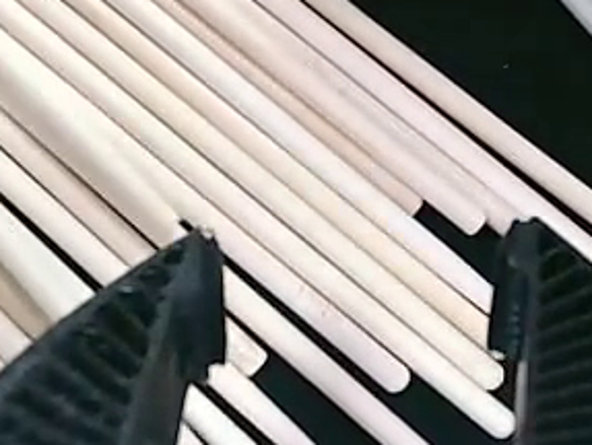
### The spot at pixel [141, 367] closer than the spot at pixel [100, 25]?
Yes.

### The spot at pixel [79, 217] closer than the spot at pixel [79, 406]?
No.

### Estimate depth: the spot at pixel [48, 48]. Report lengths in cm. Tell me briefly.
The estimated depth of the spot at pixel [48, 48] from the camera is 17.2 cm.

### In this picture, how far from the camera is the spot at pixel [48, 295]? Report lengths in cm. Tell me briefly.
From the viewpoint of this photo, the spot at pixel [48, 295] is 16.7 cm away.

